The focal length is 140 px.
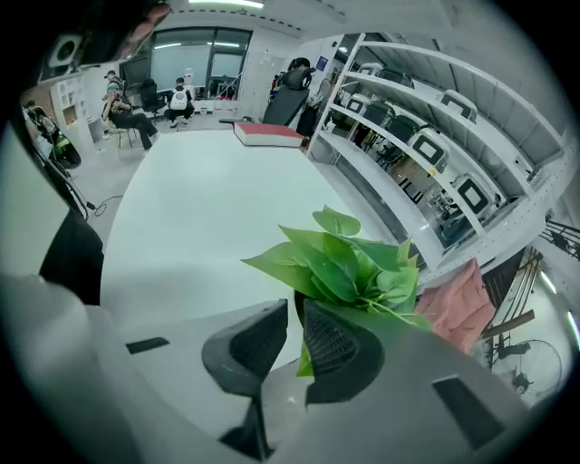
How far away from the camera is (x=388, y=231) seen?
1571 mm

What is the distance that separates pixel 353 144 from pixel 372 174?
0.844 metres

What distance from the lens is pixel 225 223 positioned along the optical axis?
0.834ft

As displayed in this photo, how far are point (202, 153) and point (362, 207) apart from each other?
183.8 cm

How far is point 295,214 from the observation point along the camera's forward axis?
32.5 centimetres

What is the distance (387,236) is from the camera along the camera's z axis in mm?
1497

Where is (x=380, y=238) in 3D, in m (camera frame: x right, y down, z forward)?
(1.032, 0.071, 1.435)

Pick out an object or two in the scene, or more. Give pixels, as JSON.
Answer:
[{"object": "potted plant", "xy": [349, 264]}]

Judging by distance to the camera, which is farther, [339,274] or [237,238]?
[237,238]

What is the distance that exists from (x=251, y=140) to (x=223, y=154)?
131mm

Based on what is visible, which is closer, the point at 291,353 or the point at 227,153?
the point at 291,353

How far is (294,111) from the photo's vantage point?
2.187 feet

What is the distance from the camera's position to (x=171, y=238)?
20.1 cm

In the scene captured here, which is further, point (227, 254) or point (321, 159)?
point (321, 159)

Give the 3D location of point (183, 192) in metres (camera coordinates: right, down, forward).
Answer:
(-0.250, -0.093, 0.262)

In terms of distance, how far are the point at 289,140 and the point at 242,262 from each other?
1.801 feet

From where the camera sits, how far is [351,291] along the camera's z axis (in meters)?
0.114

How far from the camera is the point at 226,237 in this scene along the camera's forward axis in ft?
0.780
